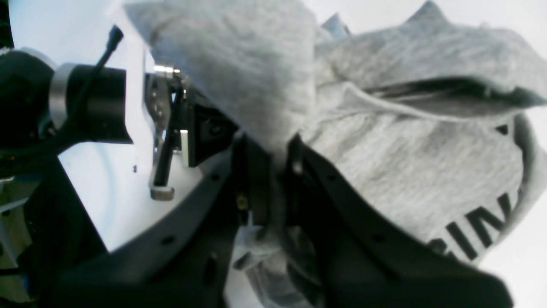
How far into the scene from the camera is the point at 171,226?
0.06 m

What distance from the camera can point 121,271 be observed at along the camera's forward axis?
0.05 m

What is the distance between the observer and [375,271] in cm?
5.1

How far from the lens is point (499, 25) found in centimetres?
20.4

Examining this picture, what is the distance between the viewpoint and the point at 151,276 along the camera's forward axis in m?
0.05

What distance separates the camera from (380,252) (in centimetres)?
5.3

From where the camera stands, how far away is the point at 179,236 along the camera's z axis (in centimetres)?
5.8
